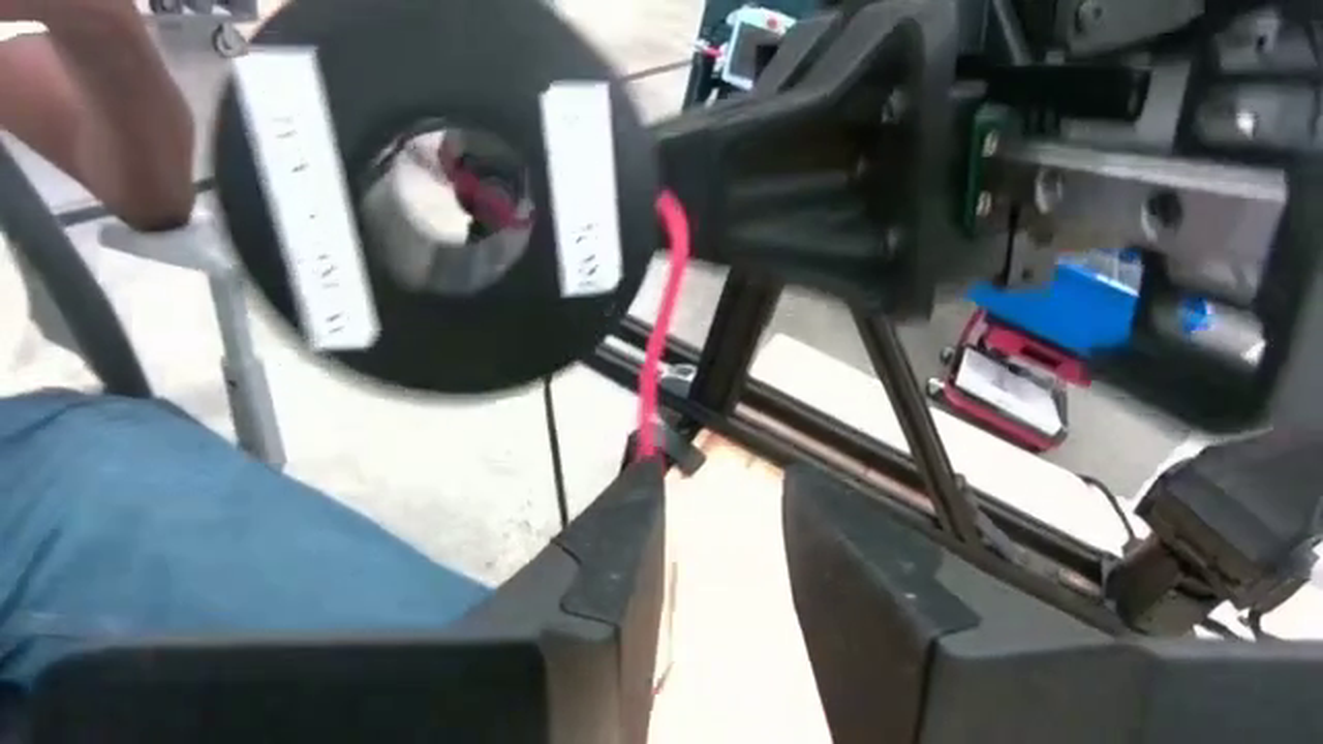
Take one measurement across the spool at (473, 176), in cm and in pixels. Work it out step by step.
Actual size ≈ 4.5 cm
Opposite edges: (355, 205), (647, 136)
Size in the image = √((647 − 355)² + (205 − 136)²) = 300 px
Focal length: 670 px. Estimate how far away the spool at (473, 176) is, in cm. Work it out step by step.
Distance from the camera = focal length × actual size ÷ size in the image = 670 × 4.5 ÷ 300 = 10.1 cm
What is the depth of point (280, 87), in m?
0.088
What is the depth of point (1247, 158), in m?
0.083
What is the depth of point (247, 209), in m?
0.092
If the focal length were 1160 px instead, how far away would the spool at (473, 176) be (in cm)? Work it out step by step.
Distance from the camera = focal length × actual size ÷ size in the image = 1160 × 4.5 ÷ 300 = 17.4 cm
